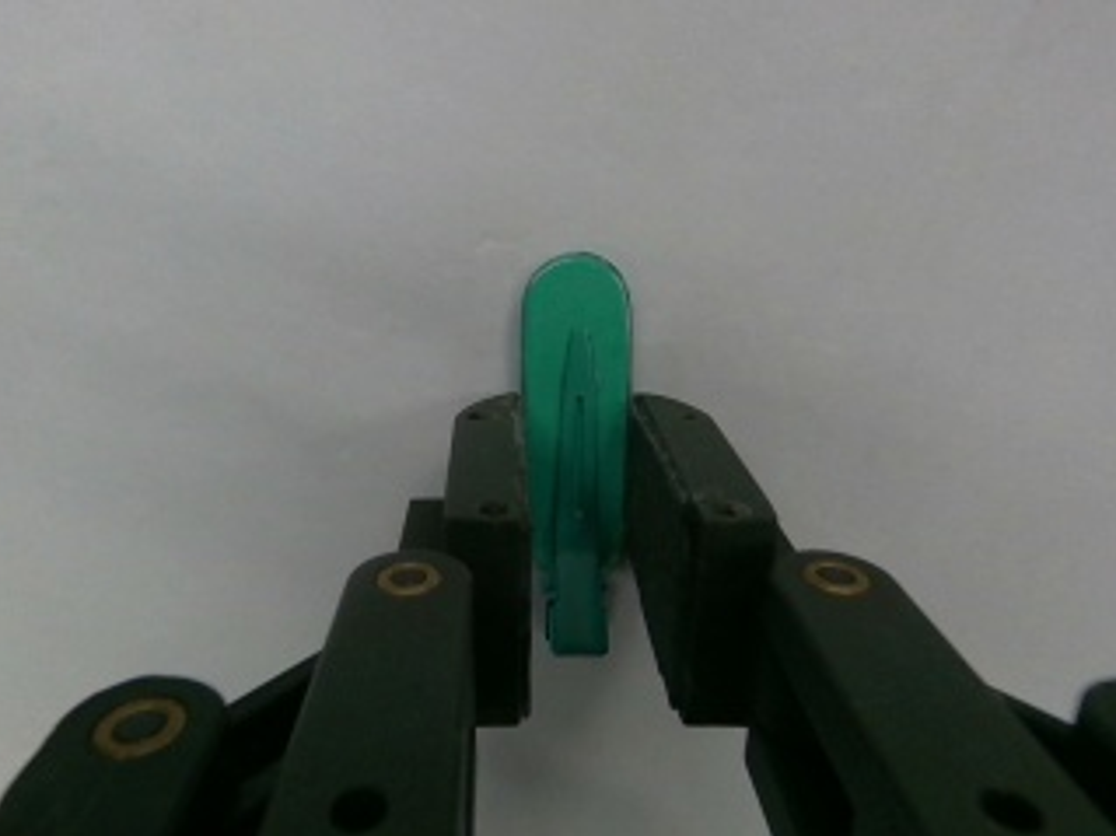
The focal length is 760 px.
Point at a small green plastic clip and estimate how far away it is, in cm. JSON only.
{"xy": [578, 435], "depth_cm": 8.9}
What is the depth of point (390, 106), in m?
0.103
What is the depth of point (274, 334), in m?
0.108
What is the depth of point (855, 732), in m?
0.054
